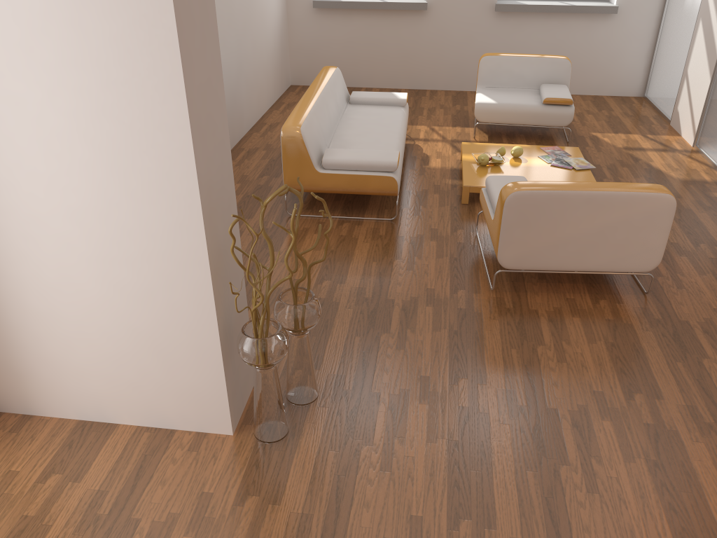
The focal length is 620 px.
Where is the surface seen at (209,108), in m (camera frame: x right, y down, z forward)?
(-0.51, -0.55, 2.12)

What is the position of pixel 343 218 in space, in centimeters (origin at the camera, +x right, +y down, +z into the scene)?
(-11, -36, 448)

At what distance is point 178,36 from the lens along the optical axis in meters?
1.84

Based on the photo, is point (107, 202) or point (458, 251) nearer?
point (107, 202)

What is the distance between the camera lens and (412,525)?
226 centimetres

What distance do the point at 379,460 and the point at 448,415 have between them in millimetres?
407

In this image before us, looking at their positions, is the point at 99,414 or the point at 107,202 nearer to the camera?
the point at 107,202

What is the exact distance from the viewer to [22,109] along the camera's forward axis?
2017 mm

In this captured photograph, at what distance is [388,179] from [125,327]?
2.34 meters

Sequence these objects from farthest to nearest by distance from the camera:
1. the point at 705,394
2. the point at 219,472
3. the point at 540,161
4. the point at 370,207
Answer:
the point at 540,161, the point at 370,207, the point at 705,394, the point at 219,472

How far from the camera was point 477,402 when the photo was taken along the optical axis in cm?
282

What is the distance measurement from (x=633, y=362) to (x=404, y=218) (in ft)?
6.34

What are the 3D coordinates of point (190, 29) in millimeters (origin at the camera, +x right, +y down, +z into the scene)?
(-520, -740, 1916)

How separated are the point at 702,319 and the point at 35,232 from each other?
3.28 meters

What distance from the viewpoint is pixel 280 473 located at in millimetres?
2465

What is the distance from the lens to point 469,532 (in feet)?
7.32

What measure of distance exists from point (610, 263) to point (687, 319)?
1.63ft

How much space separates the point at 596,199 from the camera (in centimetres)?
328

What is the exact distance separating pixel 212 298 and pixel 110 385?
690mm

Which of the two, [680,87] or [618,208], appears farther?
[680,87]

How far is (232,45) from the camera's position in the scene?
5.60 metres

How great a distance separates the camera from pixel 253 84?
20.7 feet

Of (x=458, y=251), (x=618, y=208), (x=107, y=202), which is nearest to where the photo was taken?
(x=107, y=202)
